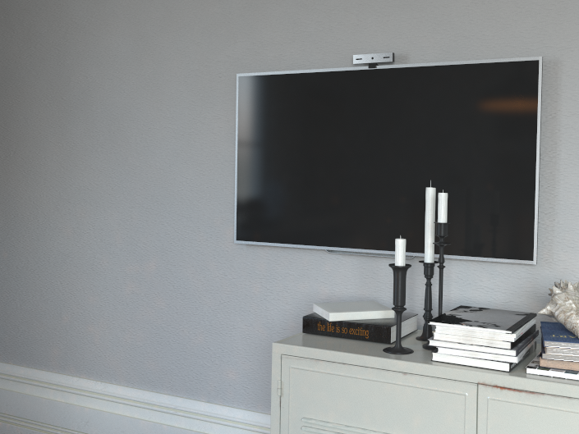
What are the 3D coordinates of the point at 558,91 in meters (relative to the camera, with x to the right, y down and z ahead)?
(0.79, -0.37, 2.09)

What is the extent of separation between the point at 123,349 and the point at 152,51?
1192 millimetres

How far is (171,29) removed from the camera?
110 inches

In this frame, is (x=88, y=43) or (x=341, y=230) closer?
(x=341, y=230)

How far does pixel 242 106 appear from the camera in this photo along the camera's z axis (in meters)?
2.59

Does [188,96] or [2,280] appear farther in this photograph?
[2,280]

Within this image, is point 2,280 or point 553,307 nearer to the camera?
point 553,307

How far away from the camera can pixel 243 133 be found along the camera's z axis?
8.51 ft

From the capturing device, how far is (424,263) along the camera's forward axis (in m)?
2.05

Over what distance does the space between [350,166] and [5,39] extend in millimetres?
1784

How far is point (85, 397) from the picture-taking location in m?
3.06

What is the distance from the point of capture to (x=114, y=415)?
295 centimetres

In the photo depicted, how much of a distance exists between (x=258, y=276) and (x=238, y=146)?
1.55 ft

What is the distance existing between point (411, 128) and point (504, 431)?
3.23 ft

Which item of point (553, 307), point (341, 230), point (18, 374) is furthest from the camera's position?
point (18, 374)

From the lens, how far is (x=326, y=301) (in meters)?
2.50

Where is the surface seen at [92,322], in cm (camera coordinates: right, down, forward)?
(-81, 43, 305)

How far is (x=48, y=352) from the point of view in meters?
3.18

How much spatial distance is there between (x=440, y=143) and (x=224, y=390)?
1.23 m

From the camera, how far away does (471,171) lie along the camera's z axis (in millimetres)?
2191

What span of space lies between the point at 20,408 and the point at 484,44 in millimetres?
2442

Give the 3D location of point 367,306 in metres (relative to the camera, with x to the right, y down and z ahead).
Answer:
(0.23, 0.27, 2.16)

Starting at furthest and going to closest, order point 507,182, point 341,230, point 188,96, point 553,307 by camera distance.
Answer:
point 188,96
point 341,230
point 507,182
point 553,307
